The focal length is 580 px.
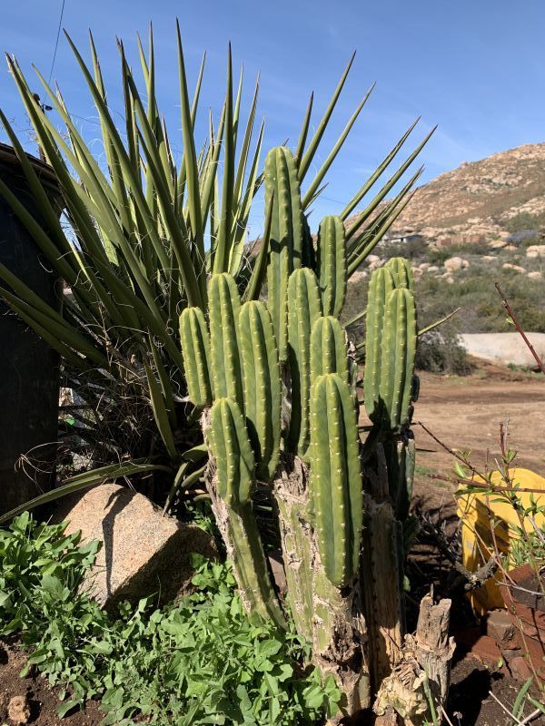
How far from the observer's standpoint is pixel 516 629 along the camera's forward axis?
2262 millimetres

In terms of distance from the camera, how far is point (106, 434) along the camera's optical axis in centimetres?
296

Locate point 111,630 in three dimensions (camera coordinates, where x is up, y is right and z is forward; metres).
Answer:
(-0.97, -0.59, 2.10)

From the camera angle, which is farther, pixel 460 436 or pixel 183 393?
pixel 460 436

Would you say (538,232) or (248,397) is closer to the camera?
(248,397)

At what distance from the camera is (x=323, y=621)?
6.24 ft

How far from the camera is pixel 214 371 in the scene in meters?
1.93

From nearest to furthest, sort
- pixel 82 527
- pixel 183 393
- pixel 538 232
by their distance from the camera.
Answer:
pixel 82 527
pixel 183 393
pixel 538 232

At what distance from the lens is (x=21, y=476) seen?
2.55 meters

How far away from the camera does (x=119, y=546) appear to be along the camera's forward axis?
2336mm

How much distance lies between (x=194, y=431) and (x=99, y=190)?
1.20 meters

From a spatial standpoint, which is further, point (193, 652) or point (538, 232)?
point (538, 232)

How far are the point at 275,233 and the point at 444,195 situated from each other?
52707mm

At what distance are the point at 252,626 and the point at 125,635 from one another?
18.4 inches

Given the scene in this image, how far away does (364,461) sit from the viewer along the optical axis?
6.86 ft

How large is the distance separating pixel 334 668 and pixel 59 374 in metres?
1.77

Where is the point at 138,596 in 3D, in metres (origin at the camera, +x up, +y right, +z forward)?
(-0.93, -0.53, 2.29)

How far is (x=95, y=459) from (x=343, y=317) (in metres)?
12.9

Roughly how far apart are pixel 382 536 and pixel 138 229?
72.9 inches

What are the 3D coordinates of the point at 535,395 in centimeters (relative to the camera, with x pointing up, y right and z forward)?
(-61, 499, 1098)

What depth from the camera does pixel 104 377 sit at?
2.89 meters

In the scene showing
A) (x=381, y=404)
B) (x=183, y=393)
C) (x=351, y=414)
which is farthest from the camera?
(x=183, y=393)

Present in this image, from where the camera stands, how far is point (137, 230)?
2.88m
